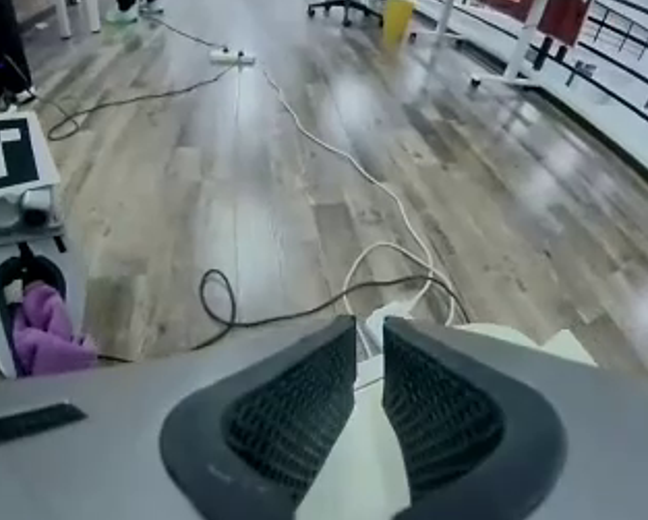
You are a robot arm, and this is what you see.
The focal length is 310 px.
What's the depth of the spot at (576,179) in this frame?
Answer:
~101.5 cm
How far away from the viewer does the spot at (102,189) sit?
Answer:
~79.2 cm
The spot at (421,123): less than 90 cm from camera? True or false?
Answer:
false
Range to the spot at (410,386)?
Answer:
~9.6 cm
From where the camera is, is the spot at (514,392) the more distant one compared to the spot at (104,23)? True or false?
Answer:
false
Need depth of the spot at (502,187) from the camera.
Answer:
~94.4 cm
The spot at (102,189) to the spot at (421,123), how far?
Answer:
~115.7 cm
